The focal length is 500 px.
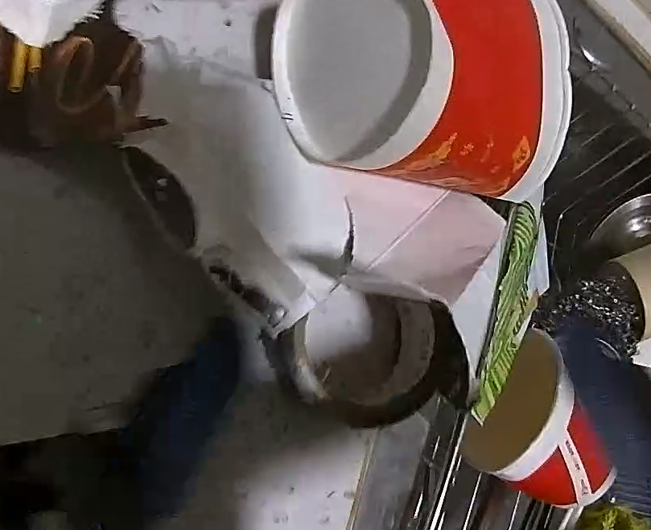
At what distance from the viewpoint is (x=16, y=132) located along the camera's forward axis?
111 mm

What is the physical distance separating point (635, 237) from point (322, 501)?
250 mm

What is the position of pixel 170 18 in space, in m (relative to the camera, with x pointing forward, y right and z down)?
(0.130, -0.049, -0.071)

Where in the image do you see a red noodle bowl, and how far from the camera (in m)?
[451,68], 0.106 m

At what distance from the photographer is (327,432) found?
14.0cm

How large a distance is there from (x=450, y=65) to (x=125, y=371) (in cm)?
11.0

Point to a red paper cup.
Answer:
(547, 438)

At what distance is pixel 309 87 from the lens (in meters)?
0.125

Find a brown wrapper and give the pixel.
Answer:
(40, 76)

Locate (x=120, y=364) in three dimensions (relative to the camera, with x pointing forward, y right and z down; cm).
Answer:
(11.8, -5.3, 2.6)

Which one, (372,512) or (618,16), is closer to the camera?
(372,512)

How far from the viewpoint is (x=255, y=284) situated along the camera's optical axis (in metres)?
0.116

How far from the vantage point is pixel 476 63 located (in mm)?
110

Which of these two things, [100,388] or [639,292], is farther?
[639,292]

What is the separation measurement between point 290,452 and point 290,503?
0.016 metres

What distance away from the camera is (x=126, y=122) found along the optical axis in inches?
4.29

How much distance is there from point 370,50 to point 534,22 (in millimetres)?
54

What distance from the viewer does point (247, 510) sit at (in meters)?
0.127

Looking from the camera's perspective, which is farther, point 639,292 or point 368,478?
point 639,292

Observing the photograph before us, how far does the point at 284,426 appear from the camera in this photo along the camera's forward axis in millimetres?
134
